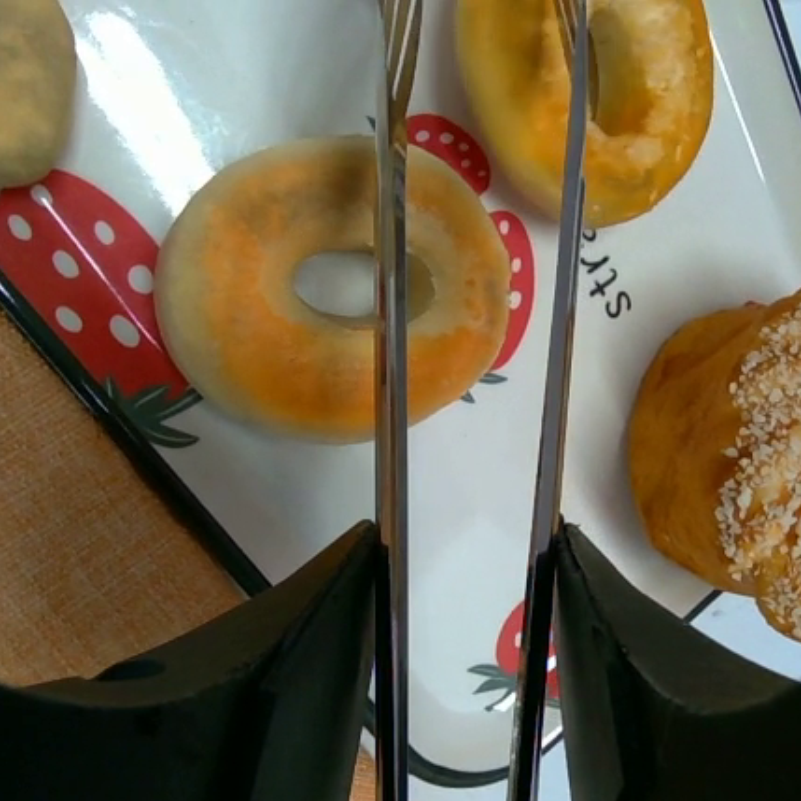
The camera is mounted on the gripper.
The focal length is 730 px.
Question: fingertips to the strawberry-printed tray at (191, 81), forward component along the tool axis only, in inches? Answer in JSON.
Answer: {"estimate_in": 4.9}

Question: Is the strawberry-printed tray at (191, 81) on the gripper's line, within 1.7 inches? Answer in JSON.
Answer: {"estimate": false}

